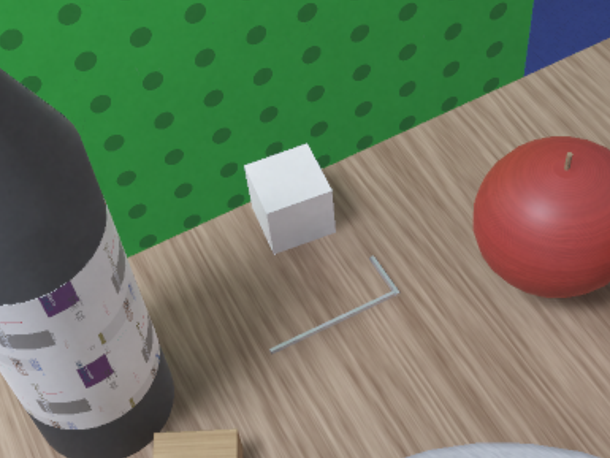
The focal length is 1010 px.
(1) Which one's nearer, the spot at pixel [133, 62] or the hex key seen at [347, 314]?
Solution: hex key seen at [347, 314]
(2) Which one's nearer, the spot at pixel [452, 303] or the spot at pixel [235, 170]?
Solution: spot at pixel [452, 303]
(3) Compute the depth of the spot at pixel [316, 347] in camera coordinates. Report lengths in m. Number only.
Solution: 0.536
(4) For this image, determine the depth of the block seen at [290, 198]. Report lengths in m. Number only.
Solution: 0.550
